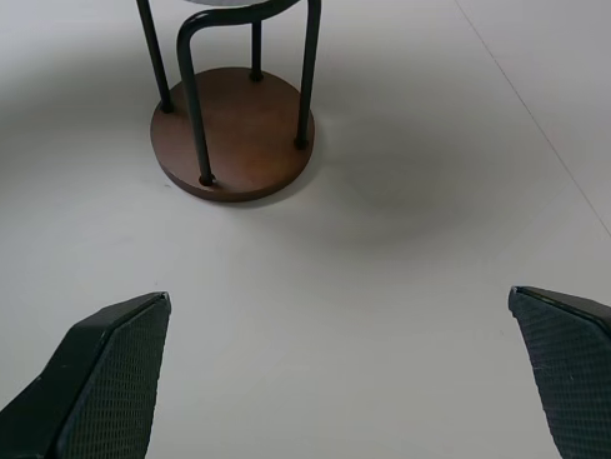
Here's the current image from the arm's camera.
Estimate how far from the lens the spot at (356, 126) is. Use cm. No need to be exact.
32 cm.
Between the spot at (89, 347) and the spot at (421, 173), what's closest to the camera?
The spot at (89, 347).
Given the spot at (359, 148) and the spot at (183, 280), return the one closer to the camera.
The spot at (183, 280).
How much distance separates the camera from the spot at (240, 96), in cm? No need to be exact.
32 cm.
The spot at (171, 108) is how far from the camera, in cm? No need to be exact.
31 cm.
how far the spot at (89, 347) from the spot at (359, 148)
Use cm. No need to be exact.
26 cm.
